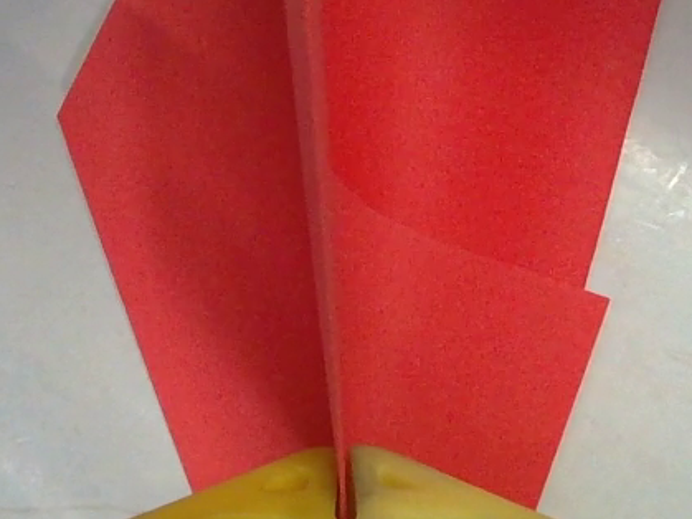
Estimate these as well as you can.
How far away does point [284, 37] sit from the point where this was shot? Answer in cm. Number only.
11.8
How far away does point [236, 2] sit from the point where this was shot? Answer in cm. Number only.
12.1
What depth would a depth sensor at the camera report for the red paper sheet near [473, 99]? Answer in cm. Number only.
11.0
